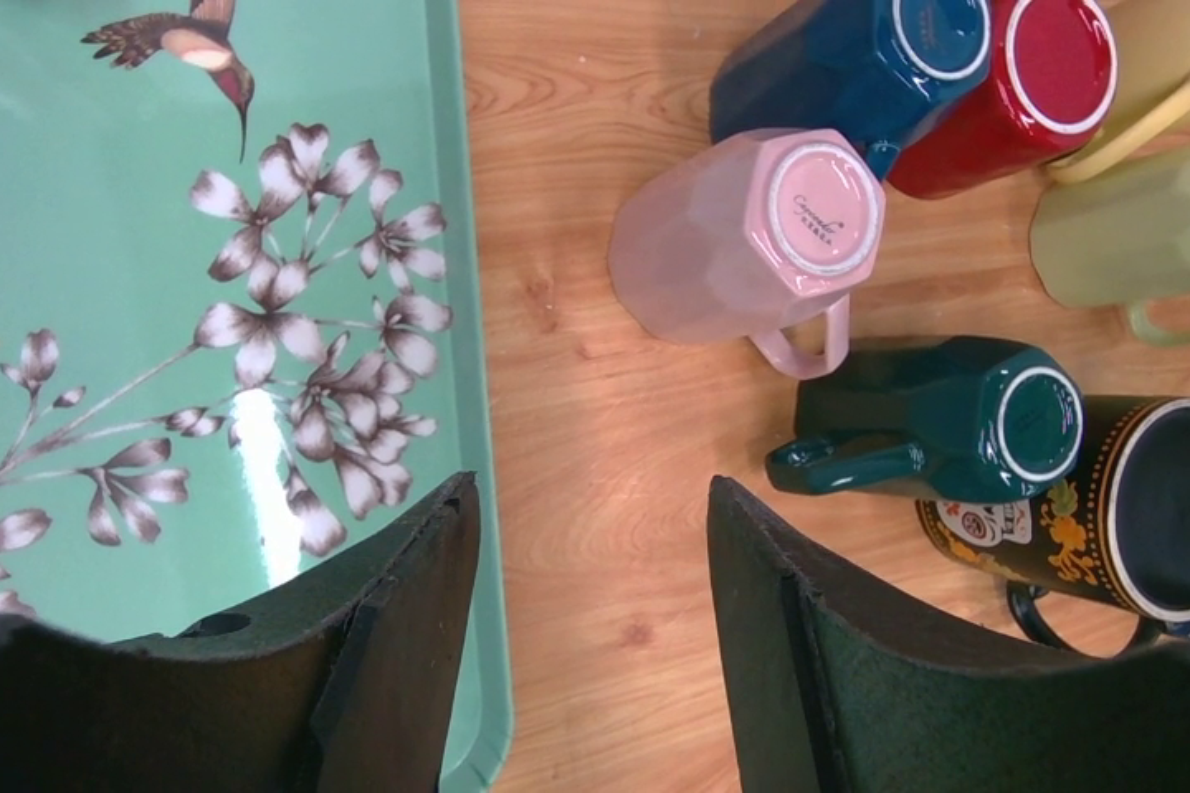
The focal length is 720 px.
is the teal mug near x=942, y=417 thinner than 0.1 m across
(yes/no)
yes
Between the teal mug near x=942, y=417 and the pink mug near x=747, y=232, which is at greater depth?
the teal mug
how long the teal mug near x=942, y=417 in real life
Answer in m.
0.124 m
